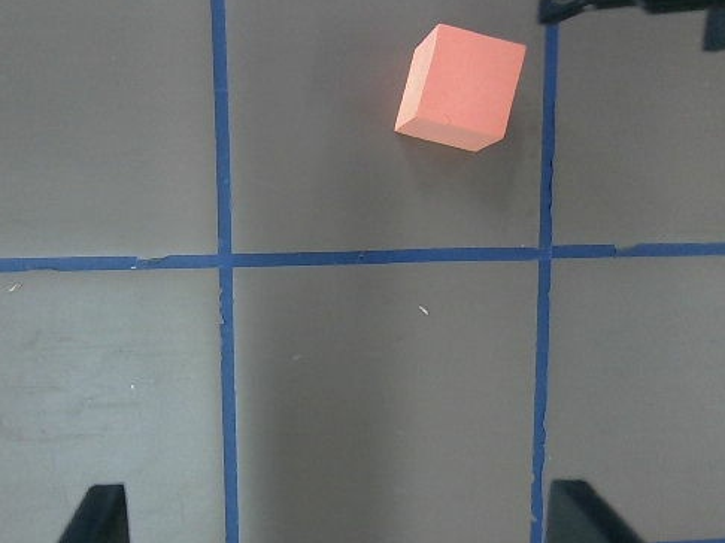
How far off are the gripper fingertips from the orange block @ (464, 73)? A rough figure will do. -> 0.36 metres
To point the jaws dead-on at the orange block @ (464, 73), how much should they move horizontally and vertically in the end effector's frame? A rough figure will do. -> 0.09 metres to the right, 0.14 metres up
